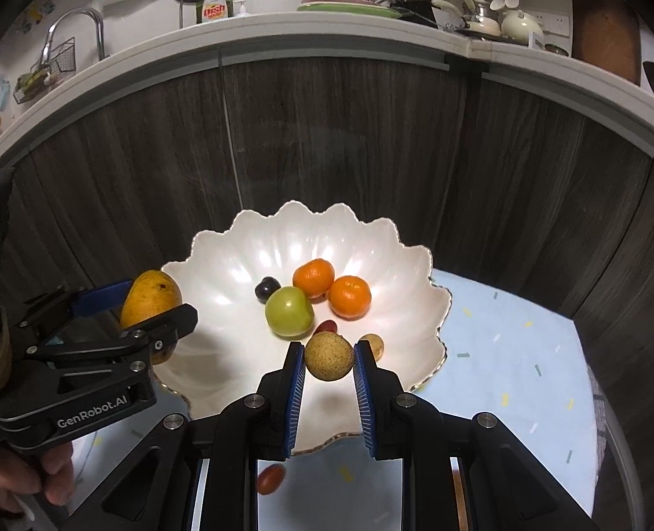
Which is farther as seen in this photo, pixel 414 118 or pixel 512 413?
pixel 414 118

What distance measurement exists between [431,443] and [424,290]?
0.205 m

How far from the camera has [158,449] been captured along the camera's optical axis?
0.166 ft

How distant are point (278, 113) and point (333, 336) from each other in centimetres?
37.8

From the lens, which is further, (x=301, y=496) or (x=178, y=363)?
(x=178, y=363)

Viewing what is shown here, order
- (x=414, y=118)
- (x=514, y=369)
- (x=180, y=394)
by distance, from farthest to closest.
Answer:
1. (x=414, y=118)
2. (x=514, y=369)
3. (x=180, y=394)

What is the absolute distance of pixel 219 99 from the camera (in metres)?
0.326

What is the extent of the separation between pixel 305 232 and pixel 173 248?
29.8 centimetres

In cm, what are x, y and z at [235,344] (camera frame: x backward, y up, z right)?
(-25.6, -8.0, -9.3)

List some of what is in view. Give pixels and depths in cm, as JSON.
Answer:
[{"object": "red grape", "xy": [271, 479], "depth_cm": 15.8}, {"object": "white scalloped bowl", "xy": [218, 265], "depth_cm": 30.3}, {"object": "small round tan fruit", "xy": [329, 356], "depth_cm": 10.6}, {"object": "light blue cloth", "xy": [522, 371], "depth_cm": 22.3}]

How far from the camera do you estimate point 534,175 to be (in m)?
0.320

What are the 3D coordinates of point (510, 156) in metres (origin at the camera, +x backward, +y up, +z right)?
(-0.358, 0.191, 0.311)

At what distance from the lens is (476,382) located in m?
0.223

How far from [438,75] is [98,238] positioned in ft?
2.328

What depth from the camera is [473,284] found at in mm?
324

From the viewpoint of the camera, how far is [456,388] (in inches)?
8.71

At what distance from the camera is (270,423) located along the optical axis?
0.070 meters

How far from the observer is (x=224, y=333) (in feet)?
0.868
